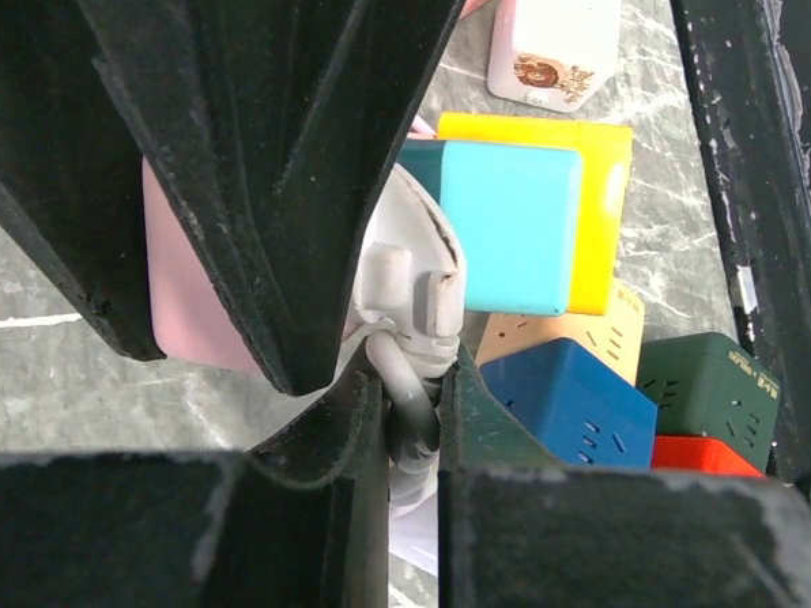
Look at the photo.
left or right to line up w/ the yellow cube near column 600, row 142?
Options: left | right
right

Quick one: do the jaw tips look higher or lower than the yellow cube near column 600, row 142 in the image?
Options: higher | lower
lower

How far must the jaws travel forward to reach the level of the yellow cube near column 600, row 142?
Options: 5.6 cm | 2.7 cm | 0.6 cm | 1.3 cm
5.6 cm

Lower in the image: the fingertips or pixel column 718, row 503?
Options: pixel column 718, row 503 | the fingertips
pixel column 718, row 503

